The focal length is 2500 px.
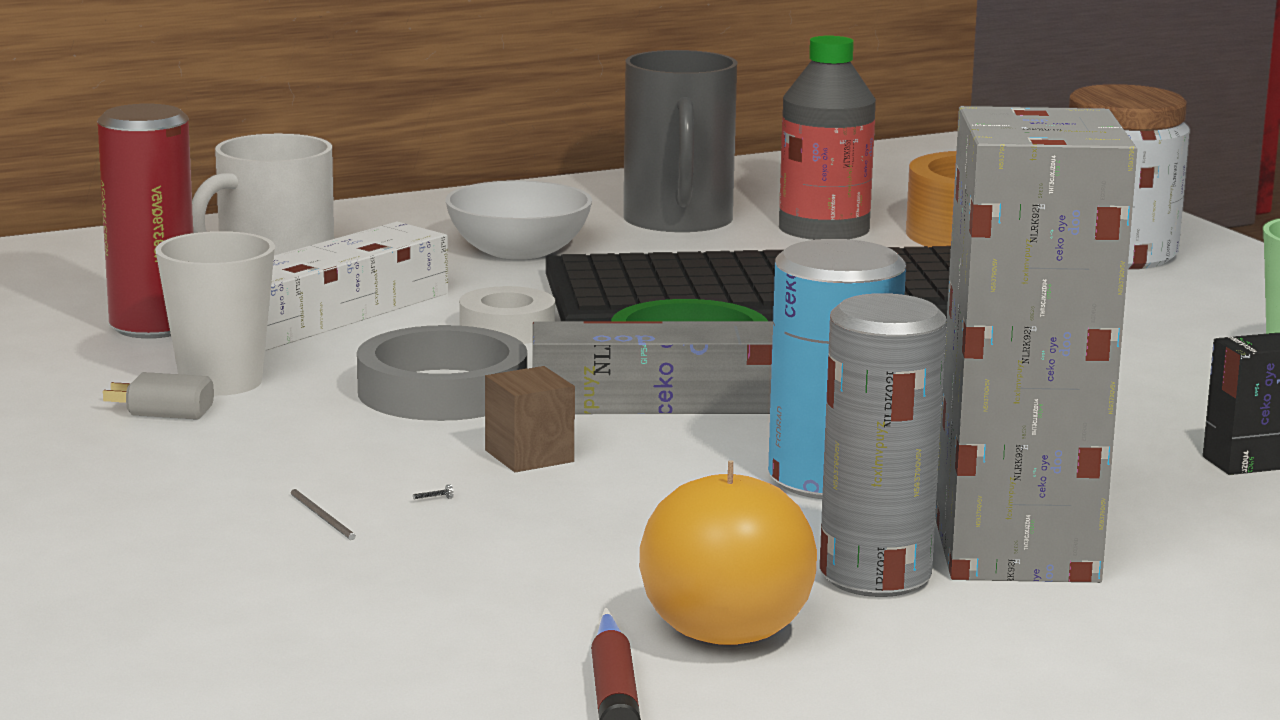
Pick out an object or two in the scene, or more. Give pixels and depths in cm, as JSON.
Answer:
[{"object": "box", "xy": [354, 280], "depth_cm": 153.2}]

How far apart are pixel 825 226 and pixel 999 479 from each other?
1.905ft

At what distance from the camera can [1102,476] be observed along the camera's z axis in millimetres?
1166

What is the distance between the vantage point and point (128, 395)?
53.94 inches

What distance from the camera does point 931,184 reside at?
1704 millimetres

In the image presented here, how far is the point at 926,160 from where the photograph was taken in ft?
5.750

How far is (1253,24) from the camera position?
4176 mm

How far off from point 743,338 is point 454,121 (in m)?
0.533

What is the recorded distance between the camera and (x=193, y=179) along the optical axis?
1.780m

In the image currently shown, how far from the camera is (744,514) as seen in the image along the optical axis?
1.082m

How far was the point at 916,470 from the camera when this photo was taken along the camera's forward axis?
1.145 m

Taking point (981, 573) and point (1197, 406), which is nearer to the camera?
point (981, 573)

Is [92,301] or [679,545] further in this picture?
[92,301]

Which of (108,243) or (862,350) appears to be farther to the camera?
(108,243)

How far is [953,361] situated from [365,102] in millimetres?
746

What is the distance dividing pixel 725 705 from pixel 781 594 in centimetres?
5.7

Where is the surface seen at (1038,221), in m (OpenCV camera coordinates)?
(0.179, -0.062, 1.127)

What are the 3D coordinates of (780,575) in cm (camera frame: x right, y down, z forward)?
(6.1, 9.3, 108.1)
